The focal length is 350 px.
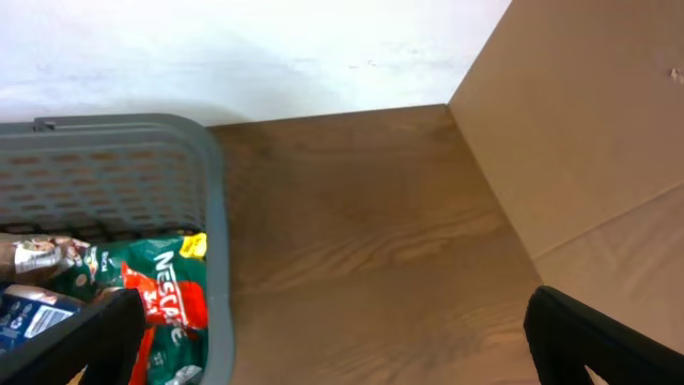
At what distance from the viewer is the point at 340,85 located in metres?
0.702

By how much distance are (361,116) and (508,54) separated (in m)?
0.314

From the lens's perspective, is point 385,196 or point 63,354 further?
point 385,196

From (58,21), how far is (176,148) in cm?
27.8

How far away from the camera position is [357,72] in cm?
68.3

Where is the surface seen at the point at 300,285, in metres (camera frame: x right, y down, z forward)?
(-0.064, 0.157, 0.580)

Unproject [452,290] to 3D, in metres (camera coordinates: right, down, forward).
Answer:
(0.203, 0.177, 0.618)

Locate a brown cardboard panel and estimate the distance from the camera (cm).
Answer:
(599,128), 50.9 cm

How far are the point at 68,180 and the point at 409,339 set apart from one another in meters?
0.522

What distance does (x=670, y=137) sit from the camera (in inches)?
16.85

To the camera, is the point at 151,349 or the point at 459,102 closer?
the point at 151,349

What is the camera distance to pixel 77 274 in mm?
424

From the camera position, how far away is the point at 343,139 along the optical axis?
74.6 centimetres

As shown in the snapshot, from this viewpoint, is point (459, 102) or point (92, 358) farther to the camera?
point (459, 102)

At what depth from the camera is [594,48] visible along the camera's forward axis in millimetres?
493

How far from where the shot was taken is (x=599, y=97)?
0.501 meters

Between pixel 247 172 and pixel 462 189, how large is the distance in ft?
1.452

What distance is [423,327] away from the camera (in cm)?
57.8
